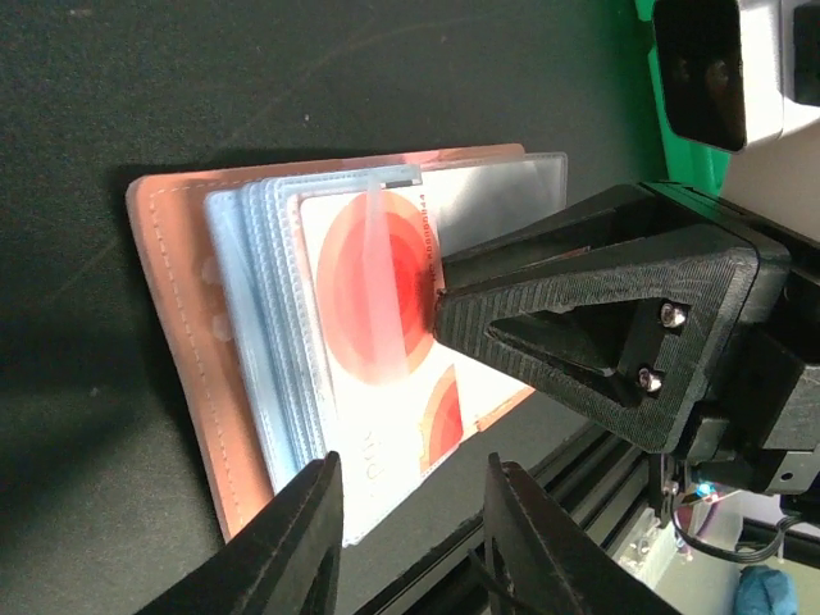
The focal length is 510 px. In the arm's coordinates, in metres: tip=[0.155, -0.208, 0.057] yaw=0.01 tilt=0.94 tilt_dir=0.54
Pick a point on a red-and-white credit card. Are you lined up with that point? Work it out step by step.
Red-and-white credit card: pixel (372, 282)
Spot straight below the gripper: (291, 444)
Gap right in the image ≈ 0.021 m
Gap up in the image ≈ 0.040 m
Image right, in the arm's axes = (cos(yaw), sin(yaw)) = (cos(0.01), sin(0.01)) = (1.000, 0.010)
Image up, in the arm's axes = (-sin(yaw), cos(yaw)) = (-0.010, 1.000)
Move = gap right × image right + gap up × image up = 0.021 × (1.000, 0.010) + 0.040 × (-0.010, 1.000) = (0.021, 0.040) m
New position = tip + move = (0.155, -0.208) + (0.021, 0.040) = (0.176, -0.168) m
Distance to move = √(0.021² + 0.040²) = 0.045 m
Lined up (within 0.02 m)? 0.045 ≥ 0.02, so no
